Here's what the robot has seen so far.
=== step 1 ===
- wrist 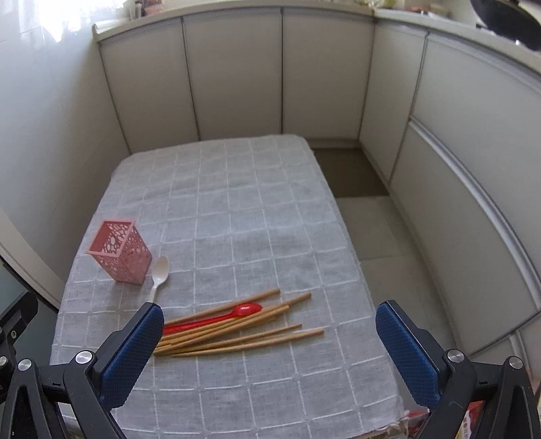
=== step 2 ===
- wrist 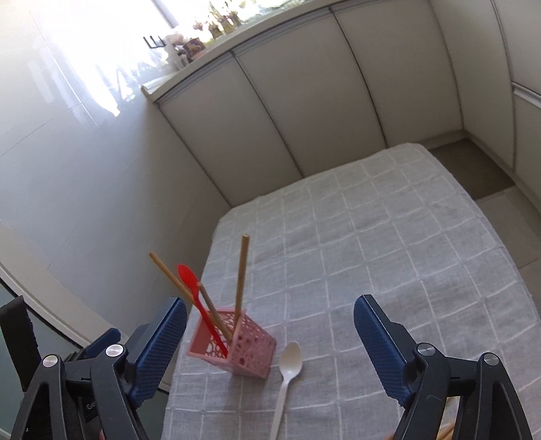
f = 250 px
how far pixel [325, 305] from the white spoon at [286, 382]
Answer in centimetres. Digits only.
13.1
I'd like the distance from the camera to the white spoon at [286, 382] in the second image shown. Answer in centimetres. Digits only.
29.0
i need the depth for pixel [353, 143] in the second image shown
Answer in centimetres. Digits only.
94.9
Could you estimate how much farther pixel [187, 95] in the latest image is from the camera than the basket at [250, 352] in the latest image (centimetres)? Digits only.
56.6
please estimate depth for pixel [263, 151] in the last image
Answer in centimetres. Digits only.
101.8
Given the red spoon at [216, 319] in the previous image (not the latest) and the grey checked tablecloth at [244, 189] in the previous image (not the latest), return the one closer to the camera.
red spoon
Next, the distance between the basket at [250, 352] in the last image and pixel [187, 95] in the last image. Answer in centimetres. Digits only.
94.2
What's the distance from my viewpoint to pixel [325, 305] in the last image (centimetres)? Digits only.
36.2
